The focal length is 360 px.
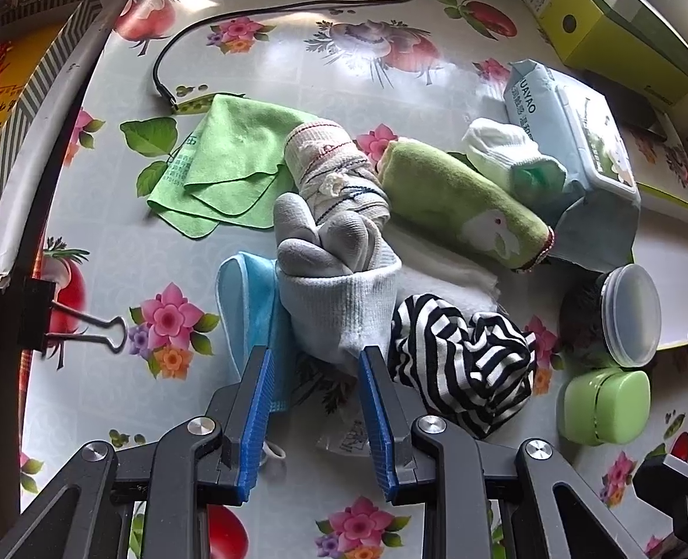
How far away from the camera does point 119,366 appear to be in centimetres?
18.8

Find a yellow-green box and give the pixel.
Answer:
(607, 21)

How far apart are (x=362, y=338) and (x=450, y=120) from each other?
202 mm

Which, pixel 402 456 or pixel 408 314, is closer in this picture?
pixel 402 456

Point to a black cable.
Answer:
[315,3]

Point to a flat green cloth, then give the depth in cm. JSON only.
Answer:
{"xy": [228, 161], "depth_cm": 22.1}

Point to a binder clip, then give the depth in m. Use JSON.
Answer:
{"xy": [82, 330], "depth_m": 0.187}

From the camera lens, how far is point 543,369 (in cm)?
23.0

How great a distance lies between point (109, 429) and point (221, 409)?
6.19 inches

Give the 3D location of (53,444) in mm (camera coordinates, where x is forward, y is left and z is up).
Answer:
(164, 192, -116)

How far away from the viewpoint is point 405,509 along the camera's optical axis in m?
0.196

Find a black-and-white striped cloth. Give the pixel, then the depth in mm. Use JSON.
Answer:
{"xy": [461, 353], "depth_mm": 168}

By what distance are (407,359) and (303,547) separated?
0.142 m

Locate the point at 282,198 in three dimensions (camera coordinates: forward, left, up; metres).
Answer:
(0.166, 0.029, 0.038)

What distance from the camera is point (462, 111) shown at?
0.876ft

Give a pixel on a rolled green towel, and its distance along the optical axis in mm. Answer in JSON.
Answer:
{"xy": [461, 208], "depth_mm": 198}

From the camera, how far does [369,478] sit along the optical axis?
198 millimetres

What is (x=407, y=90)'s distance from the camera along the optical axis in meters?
0.263

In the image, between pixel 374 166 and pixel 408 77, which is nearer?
pixel 374 166

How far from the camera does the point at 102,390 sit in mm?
182

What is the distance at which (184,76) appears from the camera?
0.769 ft

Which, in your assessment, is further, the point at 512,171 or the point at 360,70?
the point at 360,70

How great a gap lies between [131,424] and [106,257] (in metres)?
0.110
